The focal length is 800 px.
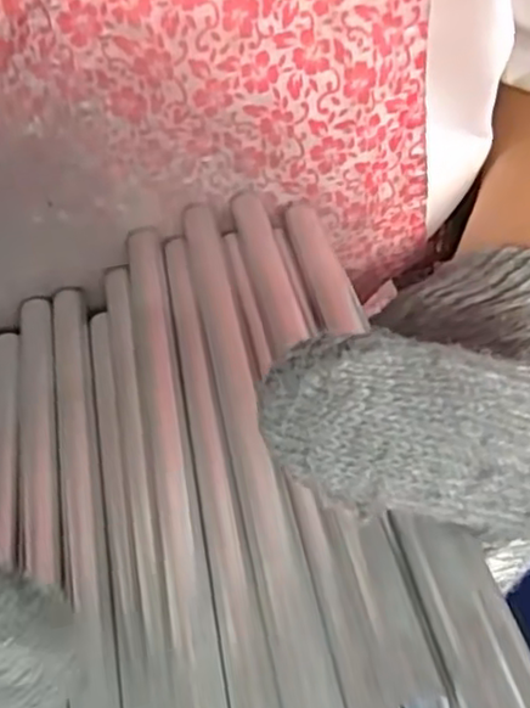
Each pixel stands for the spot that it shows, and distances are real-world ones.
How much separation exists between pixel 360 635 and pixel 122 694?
0.047m

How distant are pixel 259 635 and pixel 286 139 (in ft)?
0.415

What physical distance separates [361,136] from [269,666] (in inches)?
5.31

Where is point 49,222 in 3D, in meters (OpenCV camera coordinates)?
(-0.056, -0.034, 0.210)

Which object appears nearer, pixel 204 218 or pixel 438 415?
pixel 438 415

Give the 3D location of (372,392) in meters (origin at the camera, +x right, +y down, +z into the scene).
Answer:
(0.015, 0.005, 0.113)

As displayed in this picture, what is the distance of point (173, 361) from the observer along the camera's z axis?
18.3cm

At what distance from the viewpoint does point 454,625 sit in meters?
0.116

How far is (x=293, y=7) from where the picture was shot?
186 mm

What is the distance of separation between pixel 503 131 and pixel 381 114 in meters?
0.092

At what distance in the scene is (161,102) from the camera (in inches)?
7.64

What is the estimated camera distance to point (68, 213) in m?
0.210

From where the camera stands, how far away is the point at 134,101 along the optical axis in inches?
7.64

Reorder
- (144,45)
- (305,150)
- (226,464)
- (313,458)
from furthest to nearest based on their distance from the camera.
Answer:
1. (305,150)
2. (144,45)
3. (226,464)
4. (313,458)

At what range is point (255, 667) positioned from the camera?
124mm

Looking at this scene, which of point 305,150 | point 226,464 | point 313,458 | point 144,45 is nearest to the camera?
point 313,458

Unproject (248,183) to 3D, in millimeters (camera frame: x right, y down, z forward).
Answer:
(-4, -45, 215)

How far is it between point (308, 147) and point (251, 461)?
93 mm

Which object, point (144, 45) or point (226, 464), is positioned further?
point (144, 45)

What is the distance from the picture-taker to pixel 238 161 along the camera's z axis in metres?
0.210

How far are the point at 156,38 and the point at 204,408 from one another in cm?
8.4

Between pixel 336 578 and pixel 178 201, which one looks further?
pixel 178 201

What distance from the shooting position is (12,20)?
169 millimetres
